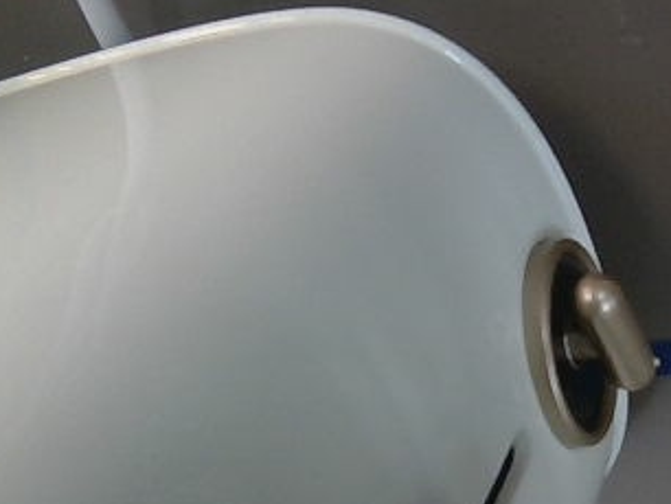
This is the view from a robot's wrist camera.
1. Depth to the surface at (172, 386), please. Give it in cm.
approx. 12 cm
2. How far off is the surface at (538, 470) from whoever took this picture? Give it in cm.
approx. 17 cm
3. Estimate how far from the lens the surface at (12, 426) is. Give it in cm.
approx. 12 cm
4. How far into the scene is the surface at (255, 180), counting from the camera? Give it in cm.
approx. 15 cm
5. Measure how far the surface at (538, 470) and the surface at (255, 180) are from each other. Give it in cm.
approx. 7 cm
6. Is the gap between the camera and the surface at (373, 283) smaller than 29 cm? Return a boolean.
true
